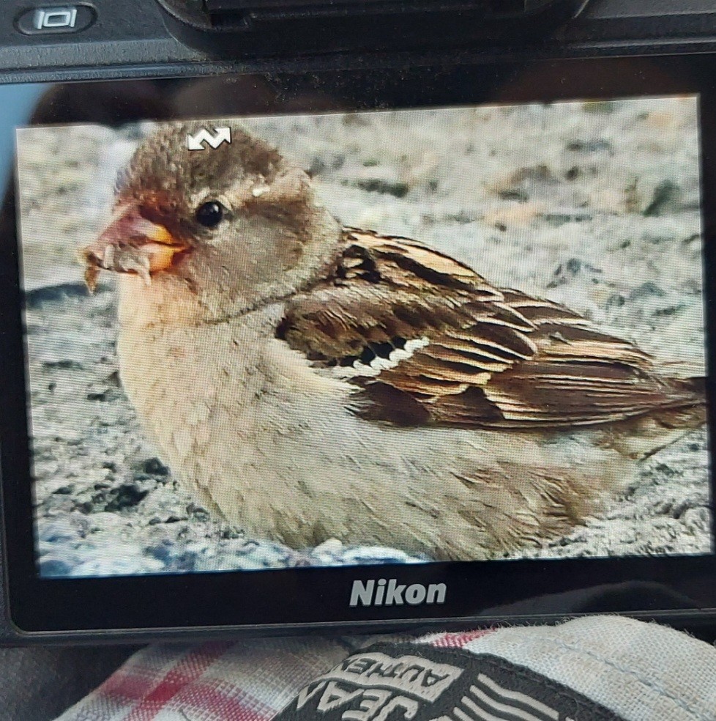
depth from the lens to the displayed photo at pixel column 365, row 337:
4 inches
